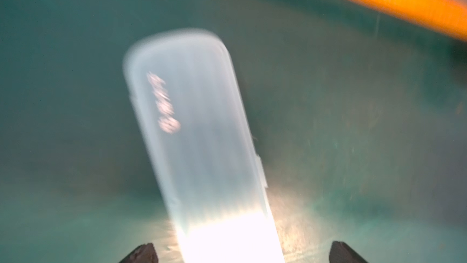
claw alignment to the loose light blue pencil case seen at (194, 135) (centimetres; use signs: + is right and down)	-4, -2
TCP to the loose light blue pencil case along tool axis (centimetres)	7
